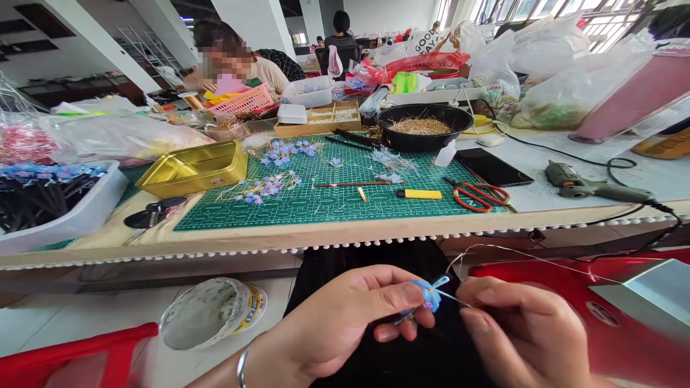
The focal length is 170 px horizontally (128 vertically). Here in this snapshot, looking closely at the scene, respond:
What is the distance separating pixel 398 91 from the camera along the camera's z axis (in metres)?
0.558

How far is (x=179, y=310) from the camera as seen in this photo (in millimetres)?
692

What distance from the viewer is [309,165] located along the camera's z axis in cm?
44.4

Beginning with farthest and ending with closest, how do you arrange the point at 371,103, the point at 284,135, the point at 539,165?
the point at 284,135, the point at 371,103, the point at 539,165

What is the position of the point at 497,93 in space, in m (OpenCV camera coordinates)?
(0.450, -0.411, 0.518)

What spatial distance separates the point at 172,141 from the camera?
493 millimetres

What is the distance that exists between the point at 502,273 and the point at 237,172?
1.208 meters

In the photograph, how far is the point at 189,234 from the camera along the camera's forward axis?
1.016 ft

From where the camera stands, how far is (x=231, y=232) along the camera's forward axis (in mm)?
302

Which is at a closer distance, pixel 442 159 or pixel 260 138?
pixel 442 159

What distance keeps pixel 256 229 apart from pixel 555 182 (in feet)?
1.834

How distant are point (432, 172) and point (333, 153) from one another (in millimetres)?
266

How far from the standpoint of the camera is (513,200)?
0.301 m

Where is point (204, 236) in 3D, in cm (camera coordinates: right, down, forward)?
(-26.5, 9.9, 30.7)

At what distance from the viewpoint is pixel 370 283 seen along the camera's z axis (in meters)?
0.151

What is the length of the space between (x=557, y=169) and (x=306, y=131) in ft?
2.118

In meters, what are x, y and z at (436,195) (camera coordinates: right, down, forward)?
(0.162, 0.001, 0.322)

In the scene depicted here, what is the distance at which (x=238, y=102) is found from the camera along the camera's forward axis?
0.589m

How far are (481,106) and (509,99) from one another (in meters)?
0.068

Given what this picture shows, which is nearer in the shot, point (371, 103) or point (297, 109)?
point (371, 103)

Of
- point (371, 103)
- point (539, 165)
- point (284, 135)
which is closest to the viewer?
point (539, 165)

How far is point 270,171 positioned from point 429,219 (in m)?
0.399
